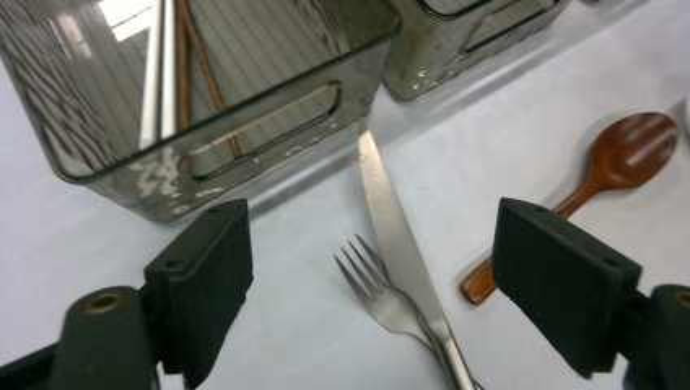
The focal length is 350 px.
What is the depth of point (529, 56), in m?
0.257
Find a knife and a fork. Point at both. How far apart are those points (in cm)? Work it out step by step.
Knife: pixel (404, 260), depth ≈ 19.1 cm
Fork: pixel (389, 304), depth ≈ 19.4 cm
Difference in the image plane ≈ 2.6 cm
Depth difference = 19.4 − 19.1 = 0.3 cm
Distance = √(difference in the image plane² + depth difference²) = √(2.6² + 0.3²) = 2.6 cm
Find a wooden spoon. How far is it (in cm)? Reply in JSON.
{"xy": [633, 147], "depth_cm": 22.1}
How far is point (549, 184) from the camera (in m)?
0.228
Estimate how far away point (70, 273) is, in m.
0.186
